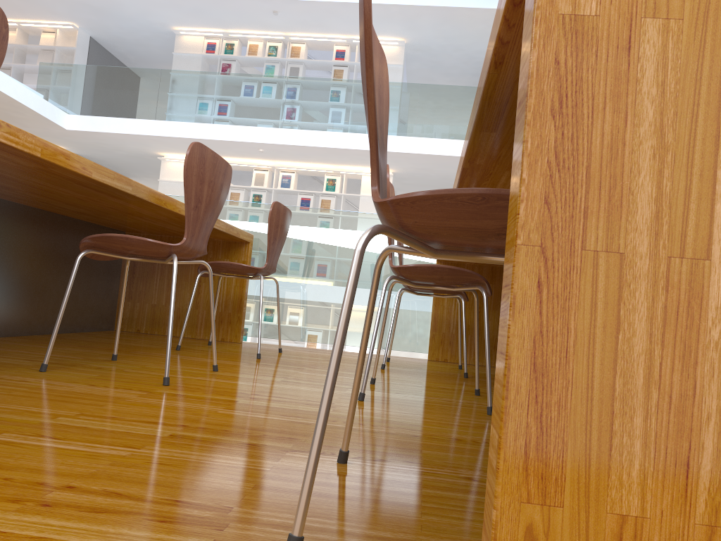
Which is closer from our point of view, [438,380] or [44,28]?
[438,380]

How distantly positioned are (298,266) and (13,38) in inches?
371

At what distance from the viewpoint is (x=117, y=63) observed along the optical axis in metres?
11.5

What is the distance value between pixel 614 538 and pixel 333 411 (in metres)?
1.23

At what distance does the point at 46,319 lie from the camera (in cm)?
285

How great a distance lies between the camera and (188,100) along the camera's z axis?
343 inches

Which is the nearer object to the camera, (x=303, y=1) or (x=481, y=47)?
(x=303, y=1)

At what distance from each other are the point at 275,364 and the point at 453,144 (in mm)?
6239

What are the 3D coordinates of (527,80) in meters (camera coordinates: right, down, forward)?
(0.10, -0.12, 0.39)

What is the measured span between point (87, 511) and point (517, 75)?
0.72m

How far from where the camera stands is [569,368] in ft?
1.20

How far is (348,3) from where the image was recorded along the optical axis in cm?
852

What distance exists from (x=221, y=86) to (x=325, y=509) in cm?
859

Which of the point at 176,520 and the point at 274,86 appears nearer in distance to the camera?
the point at 176,520

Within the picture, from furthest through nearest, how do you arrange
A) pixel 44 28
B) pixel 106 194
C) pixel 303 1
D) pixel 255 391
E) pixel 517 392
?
pixel 44 28 > pixel 303 1 > pixel 106 194 > pixel 255 391 > pixel 517 392

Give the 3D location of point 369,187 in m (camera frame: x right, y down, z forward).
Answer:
(0.13, -1.27, 9.50)

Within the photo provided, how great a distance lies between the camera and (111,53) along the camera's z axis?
11204mm

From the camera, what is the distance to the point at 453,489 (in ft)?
3.14

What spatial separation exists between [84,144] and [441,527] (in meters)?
10.1

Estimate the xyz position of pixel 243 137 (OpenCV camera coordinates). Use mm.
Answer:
(-1594, -1814, 8491)

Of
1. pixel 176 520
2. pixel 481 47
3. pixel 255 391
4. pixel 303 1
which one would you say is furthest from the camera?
pixel 481 47

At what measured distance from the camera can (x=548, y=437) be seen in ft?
1.20

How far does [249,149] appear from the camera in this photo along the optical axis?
351 inches
